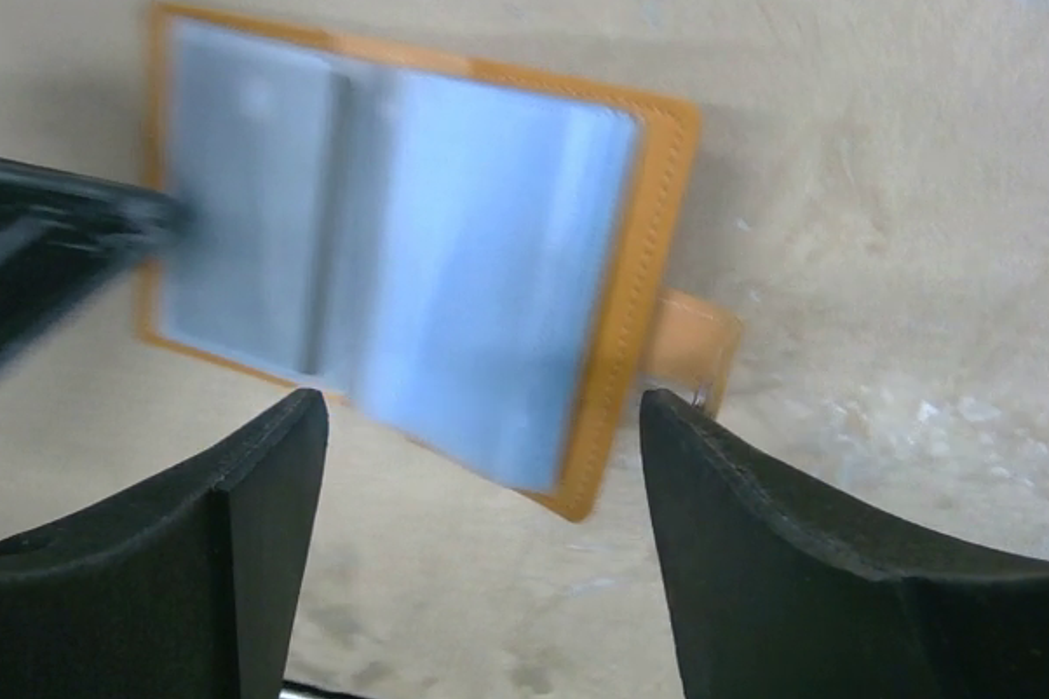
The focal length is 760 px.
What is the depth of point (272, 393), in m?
0.240
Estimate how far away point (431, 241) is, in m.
0.200
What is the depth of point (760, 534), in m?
0.085
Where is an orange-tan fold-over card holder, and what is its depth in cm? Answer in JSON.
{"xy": [431, 194], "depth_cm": 19.7}
